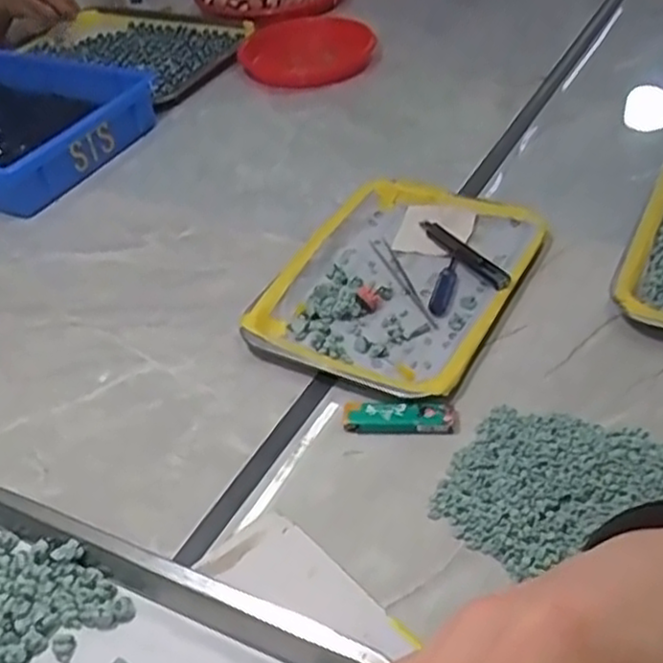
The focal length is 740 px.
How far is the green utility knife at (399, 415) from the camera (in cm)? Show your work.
Edge pixels: (344, 417), (455, 417)
Real size parallel to the image plane ≈ 7.9 cm
Size in pixels = 455 − 344 = 111 px
Depth = focal length × real size ÷ size in pixels = 740 × 7.9 ÷ 111 = 52.7 cm
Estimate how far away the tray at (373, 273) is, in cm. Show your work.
Edge pixels: (240, 329), (545, 226)
Real size parallel to the image plane ≈ 27.4 cm
Size in pixels = √((545 − 240)² + (329 − 226)²) = 322 px
Depth = focal length × real size ÷ size in pixels = 740 × 27.4 ÷ 322 = 63.0 cm
